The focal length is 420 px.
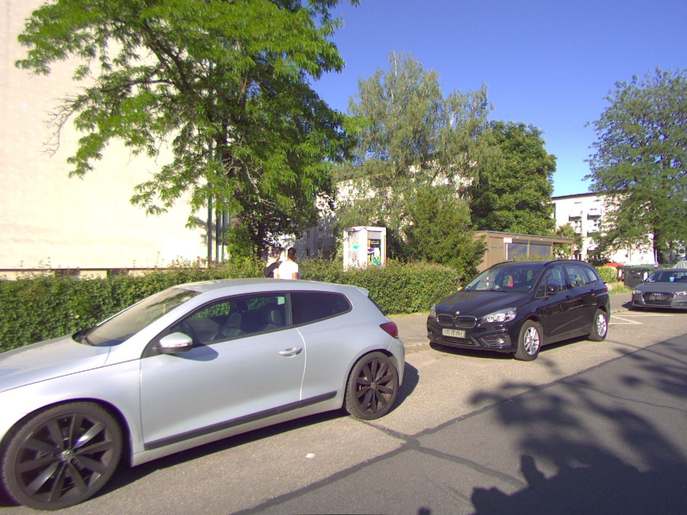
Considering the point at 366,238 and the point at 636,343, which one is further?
the point at 366,238

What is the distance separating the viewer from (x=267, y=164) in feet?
35.2

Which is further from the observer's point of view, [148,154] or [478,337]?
[148,154]

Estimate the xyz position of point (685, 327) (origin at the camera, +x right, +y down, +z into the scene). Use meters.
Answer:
(8.12, 1.60, 10.01)

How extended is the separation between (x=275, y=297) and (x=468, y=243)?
19.9 metres

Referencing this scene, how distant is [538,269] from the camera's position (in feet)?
26.0

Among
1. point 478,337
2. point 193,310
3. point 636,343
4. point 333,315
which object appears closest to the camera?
point 193,310

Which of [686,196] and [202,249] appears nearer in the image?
[202,249]

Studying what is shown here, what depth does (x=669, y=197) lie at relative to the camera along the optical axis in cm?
3417

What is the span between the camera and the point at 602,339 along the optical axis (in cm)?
857

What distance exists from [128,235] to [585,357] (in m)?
15.9

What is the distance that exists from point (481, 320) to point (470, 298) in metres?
0.55

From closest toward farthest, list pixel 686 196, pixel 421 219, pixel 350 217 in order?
1. pixel 421 219
2. pixel 350 217
3. pixel 686 196

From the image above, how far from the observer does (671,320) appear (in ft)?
36.9

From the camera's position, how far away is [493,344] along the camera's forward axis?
6610mm

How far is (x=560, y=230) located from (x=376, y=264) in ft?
136

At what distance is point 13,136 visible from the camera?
14.4 metres

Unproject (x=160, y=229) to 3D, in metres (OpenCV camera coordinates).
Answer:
(-7.51, -1.09, 17.42)

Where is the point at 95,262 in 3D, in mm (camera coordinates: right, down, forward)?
(-9322, 165, 15944)

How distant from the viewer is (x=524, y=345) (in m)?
6.84

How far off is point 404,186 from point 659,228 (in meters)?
22.3

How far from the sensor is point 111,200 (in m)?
16.3

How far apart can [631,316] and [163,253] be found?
16.8m
